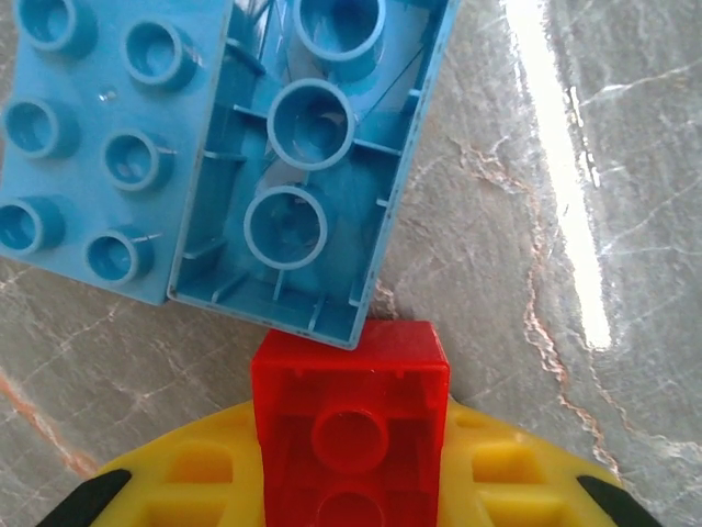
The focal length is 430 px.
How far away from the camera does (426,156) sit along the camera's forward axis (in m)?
0.084

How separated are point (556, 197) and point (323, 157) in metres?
0.047

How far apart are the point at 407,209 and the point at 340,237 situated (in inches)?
0.69

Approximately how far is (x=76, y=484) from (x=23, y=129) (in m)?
0.087

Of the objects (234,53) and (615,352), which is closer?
(234,53)

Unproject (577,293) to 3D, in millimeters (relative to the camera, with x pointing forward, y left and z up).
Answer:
(88, -48, -6)

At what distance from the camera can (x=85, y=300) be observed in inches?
3.77

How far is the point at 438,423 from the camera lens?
73mm

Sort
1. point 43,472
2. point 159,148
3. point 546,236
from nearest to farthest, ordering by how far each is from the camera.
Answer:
point 159,148, point 546,236, point 43,472

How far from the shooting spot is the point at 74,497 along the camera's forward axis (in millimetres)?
57

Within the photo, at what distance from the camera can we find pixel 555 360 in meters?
0.092

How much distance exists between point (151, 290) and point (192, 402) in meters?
0.038

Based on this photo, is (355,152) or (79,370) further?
(79,370)

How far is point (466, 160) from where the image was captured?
84mm

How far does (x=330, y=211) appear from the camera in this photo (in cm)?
7.2

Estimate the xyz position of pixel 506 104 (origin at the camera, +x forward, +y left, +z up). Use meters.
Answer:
(0.081, -0.031, 0.030)

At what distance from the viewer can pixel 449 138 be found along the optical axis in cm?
8.3
